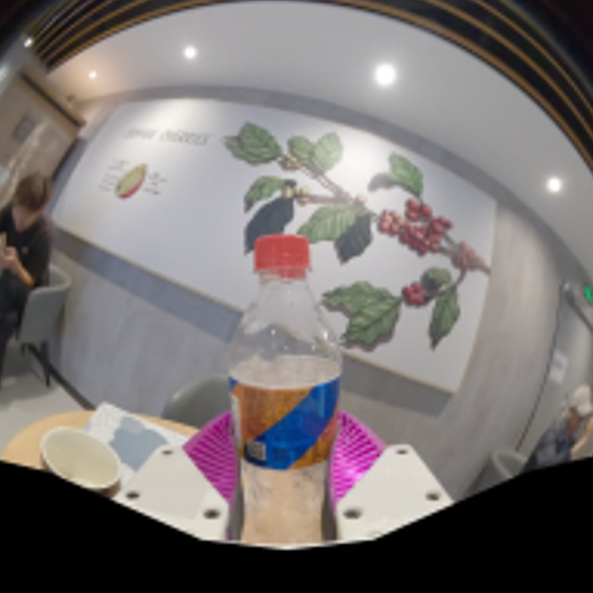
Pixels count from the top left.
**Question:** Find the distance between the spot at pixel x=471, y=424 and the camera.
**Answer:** 1.18m.

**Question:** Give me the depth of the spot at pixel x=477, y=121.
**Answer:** 0.95m.

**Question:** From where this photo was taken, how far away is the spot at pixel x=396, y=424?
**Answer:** 1.19m.

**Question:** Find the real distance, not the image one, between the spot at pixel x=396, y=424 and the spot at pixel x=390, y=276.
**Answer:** 0.75m.

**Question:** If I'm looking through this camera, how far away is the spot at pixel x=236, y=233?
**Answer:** 1.27m.

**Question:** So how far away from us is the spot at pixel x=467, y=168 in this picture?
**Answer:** 1.32m.

